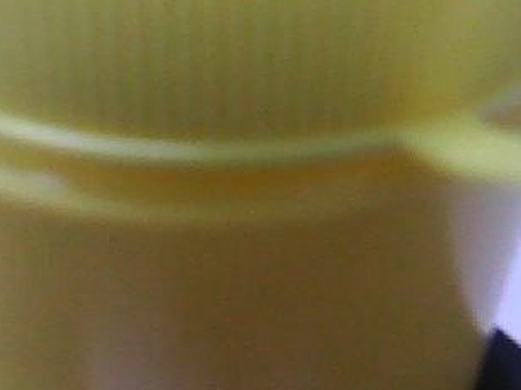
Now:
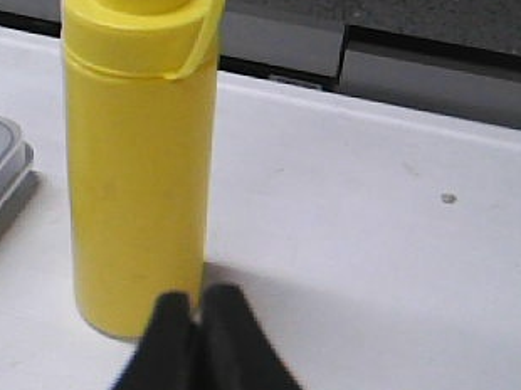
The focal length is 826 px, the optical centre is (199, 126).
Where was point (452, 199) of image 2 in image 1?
out of view
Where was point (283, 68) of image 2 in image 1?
hidden
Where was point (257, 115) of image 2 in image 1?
hidden
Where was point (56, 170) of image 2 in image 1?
hidden
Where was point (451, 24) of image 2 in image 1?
out of view
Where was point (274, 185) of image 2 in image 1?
out of view
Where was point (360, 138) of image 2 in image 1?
out of view
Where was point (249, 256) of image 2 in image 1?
out of view
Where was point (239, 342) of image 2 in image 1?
on the gripper
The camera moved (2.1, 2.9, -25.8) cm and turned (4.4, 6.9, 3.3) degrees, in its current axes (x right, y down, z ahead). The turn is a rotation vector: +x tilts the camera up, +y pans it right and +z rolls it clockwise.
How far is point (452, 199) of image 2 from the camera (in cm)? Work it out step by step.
Match in image 1: out of view, so can't triangulate
Depth ≈ 48.8 cm
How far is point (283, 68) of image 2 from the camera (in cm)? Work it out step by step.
Match in image 1: hidden, so can't triangulate
Depth ≈ 59.3 cm
